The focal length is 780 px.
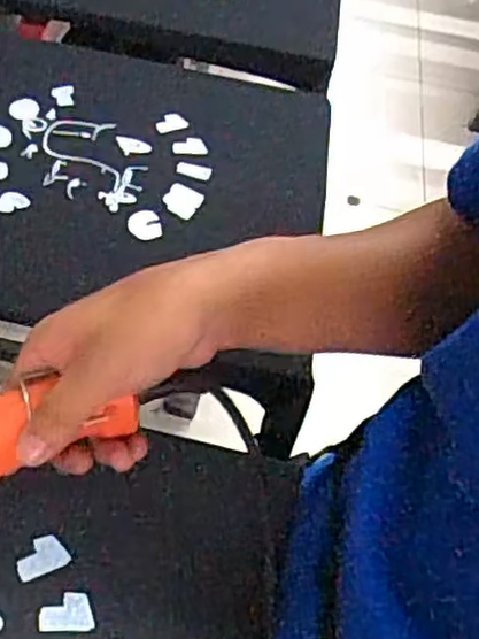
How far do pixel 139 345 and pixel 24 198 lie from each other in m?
0.439

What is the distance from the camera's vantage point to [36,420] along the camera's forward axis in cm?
36.0

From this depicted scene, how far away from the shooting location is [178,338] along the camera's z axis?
38.1cm

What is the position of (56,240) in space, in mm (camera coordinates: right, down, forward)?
(-179, -78, 749)

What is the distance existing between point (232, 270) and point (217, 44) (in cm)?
75.6

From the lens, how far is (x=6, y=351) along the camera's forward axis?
2.465 feet

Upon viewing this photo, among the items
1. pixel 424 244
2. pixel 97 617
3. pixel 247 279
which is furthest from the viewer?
pixel 97 617

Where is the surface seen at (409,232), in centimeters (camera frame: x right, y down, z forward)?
(9.4, -5.1, 45.9)

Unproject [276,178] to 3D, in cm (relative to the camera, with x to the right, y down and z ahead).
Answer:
(3.8, -15.4, 84.9)

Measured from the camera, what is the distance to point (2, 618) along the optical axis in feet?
1.712

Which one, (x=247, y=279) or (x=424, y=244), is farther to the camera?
(x=424, y=244)

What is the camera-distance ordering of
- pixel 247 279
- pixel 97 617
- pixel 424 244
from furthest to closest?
pixel 97 617, pixel 424 244, pixel 247 279

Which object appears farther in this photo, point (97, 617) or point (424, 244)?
point (97, 617)

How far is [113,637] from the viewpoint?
1.735 ft

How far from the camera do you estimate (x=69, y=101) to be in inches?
33.45

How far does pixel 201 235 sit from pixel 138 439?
1.358ft

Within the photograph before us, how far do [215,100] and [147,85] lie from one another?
3.16 inches

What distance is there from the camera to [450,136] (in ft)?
8.360

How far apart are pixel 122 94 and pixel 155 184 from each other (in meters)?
0.142

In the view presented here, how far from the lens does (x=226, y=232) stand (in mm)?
798

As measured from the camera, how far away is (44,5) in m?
1.066

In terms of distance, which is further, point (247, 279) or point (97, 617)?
point (97, 617)

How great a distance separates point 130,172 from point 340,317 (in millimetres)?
429
